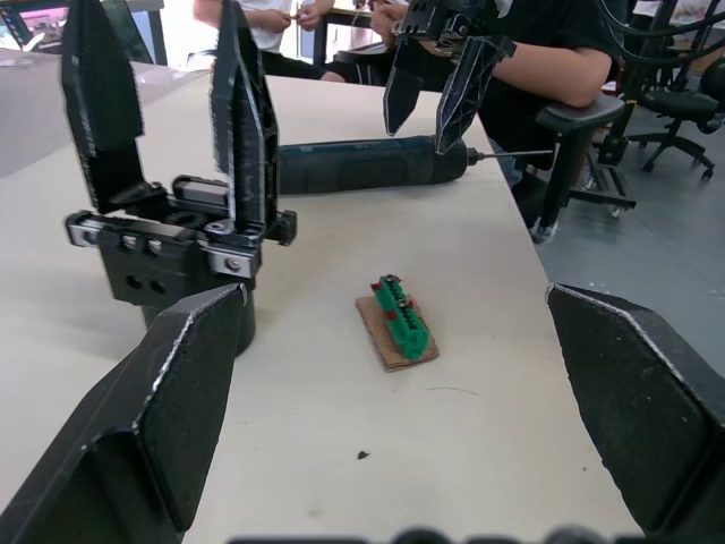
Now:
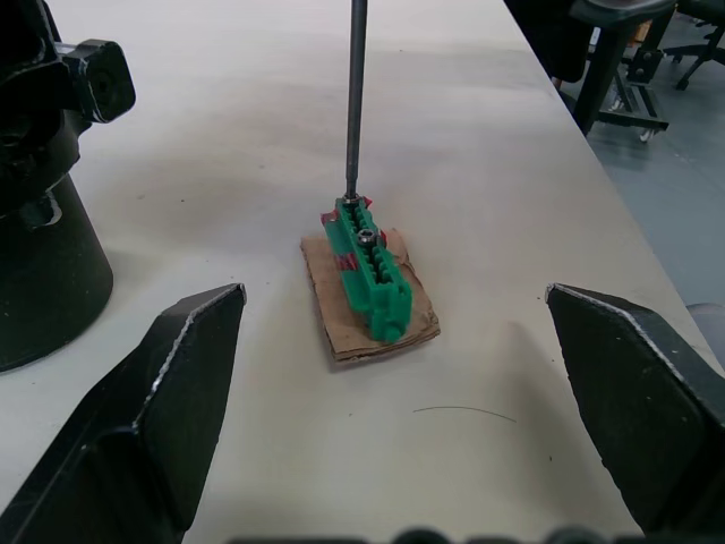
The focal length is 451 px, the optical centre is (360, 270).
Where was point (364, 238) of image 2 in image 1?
[401, 304]
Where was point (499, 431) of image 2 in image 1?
[471, 402]
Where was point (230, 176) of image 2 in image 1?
[307, 261]
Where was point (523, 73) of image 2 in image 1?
[494, 188]
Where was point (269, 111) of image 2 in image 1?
[322, 216]
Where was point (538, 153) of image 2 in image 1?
[500, 249]
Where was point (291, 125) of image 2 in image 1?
[339, 226]
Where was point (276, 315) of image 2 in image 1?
[350, 344]
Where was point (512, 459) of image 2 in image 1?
[478, 414]
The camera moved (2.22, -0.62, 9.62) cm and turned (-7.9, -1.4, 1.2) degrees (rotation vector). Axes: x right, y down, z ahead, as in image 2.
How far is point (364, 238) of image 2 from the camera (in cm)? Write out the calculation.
In image 1: (401, 304)
Lens distortion: small
Corrected for the turn = (401, 304) rotated by (7.9, 1.4, -1.2) degrees = (412, 241)
Shift in x = 412 - 364 = 48 px
Pixels from centre = 412 - 360 = 52 px
Depth = (focal length * move right - pixels from centre * move ahead) / shift = (451 * 2.22 - 52 * 9.62) / 48 = (1001.22 - 500.24) / 48 = 500.98 / 48 = 10.4 cm
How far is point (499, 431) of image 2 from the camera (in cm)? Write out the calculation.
In image 1: (471, 402)
Lens distortion: small
Corrected for the turn = (471, 402) rotated by (7.9, 1.4, -1.2) degrees = (481, 335)
Shift in y = 335 - 431 = -96 px
Pixels from centre = 335 - 270 = 65 px
Depth = (focal length * move down - pixels from centre * move ahead) / shift = (451 * (-0.62) - 65 * 9.62) / (-96) = (-279.62 - 625.3) / (-96) = -904.92 / (-96) = 9.4 cm
